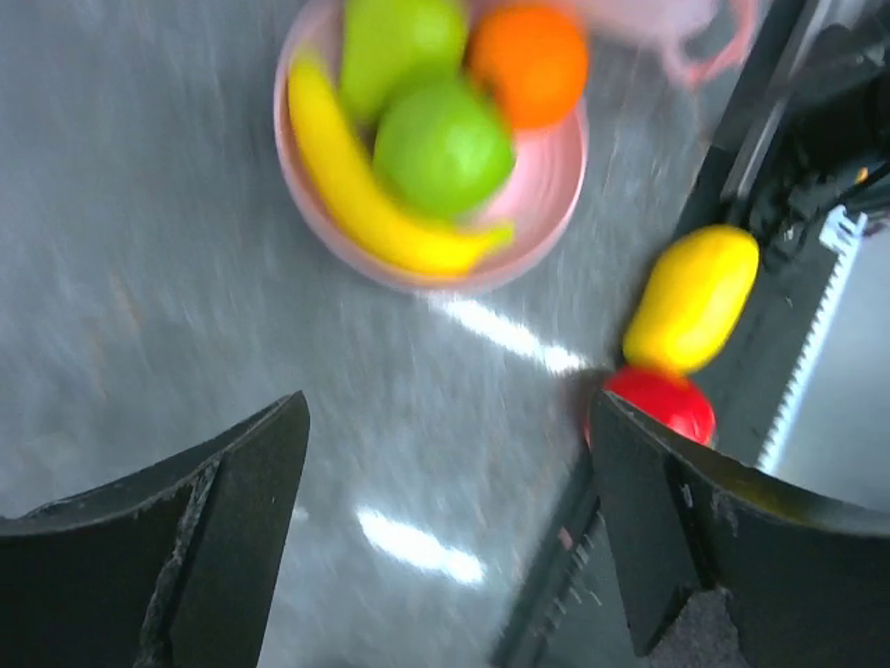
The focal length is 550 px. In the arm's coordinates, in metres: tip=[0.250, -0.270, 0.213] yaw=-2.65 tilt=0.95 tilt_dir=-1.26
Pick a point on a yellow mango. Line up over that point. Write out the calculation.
Yellow mango: pixel (700, 284)
Spot straight below the gripper: (370, 381)
Offset right in the picture ≈ 0.216 m
Offset up in the picture ≈ 0.064 m
Picture right, in the arm's axes = (cos(yaw), sin(yaw)) = (cos(-2.65), sin(-2.65)) = (-0.882, -0.472)
Picture up, in the arm's axes = (-sin(yaw), cos(yaw)) = (0.472, -0.882)
Move = offset right × picture right + offset up × picture up = 0.216 × (-0.882, -0.472) + 0.064 × (0.472, -0.882) = (-0.160, -0.158) m
New position = tip + move = (0.250, -0.270) + (-0.160, -0.158) = (0.090, -0.428) m
Length of the move = √((-0.160)² + (-0.158)²) = 0.225 m
Lined up to begin with (within 0.02 m)? 0.225 ≥ 0.02, so no
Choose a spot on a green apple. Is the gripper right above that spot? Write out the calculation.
Green apple: pixel (399, 42)
Spot straight below the gripper: (370, 381)
Offset right in the picture ≈ 0.008 m
Offset up in the picture ≈ 0.187 m
Picture right, in the arm's axes = (cos(yaw), sin(yaw)) = (cos(-2.65), sin(-2.65)) = (-0.882, -0.472)
Picture up, in the arm's axes = (-sin(yaw), cos(yaw)) = (0.472, -0.882)
Move = offset right × picture right + offset up × picture up = 0.008 × (-0.882, -0.472) + 0.187 × (0.472, -0.882) = (0.081, -0.169) m
New position = tip + move = (0.250, -0.270) + (0.081, -0.169) = (0.331, -0.439) m
Length of the move = √(0.081² + (-0.169)²) = 0.187 m
Lined up (within 0.02 m)? 0.187 ≥ 0.02, so no
